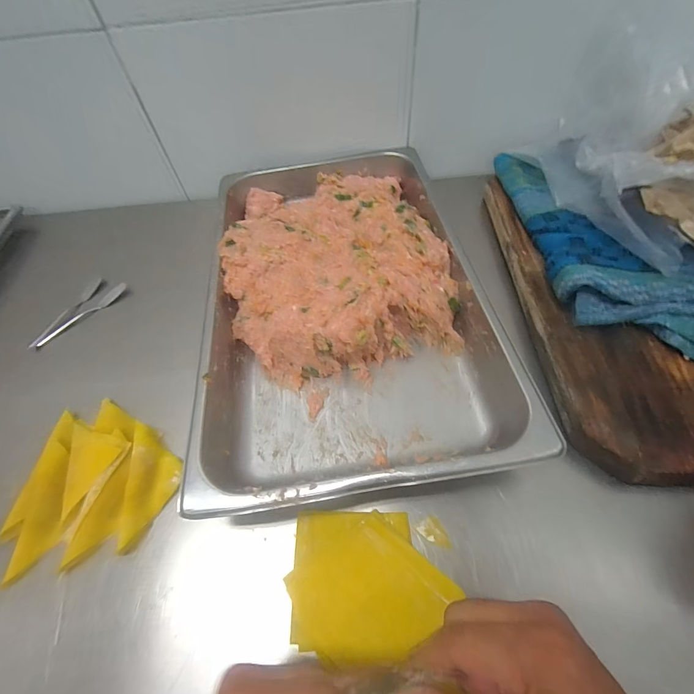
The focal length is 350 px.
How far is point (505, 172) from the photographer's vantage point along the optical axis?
534 mm

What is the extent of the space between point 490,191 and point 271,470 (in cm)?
51.7

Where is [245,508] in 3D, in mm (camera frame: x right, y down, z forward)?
(-82, 130, 282)

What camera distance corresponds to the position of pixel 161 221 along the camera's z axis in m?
0.67

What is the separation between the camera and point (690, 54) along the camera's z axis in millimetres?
364

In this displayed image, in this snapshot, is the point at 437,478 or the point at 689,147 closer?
the point at 437,478

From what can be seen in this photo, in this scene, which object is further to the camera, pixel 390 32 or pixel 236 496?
pixel 390 32

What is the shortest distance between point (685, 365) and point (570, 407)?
0.13 meters

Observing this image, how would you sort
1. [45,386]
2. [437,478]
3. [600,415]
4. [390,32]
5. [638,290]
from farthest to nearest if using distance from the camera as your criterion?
[390,32] > [45,386] > [638,290] > [600,415] > [437,478]

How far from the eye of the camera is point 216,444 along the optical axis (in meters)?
0.34

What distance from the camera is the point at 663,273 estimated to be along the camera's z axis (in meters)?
0.37

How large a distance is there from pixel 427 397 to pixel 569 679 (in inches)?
10.11

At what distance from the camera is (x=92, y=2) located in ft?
1.43

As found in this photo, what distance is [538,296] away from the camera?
0.41 metres

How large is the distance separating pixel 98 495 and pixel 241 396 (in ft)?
0.52

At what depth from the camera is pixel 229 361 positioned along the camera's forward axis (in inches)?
15.93

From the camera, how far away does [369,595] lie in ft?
0.95

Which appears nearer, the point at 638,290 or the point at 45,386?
the point at 638,290

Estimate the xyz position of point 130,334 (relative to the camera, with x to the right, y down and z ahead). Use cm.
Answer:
(-34.9, -2.0, 56.6)

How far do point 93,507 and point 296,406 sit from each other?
21.1 centimetres

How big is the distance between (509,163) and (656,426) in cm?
42.0

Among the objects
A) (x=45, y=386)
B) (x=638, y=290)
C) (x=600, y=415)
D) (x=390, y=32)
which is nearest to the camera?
(x=600, y=415)

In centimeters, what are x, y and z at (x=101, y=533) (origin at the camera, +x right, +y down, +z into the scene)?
(-23.5, 17.9, 33.7)
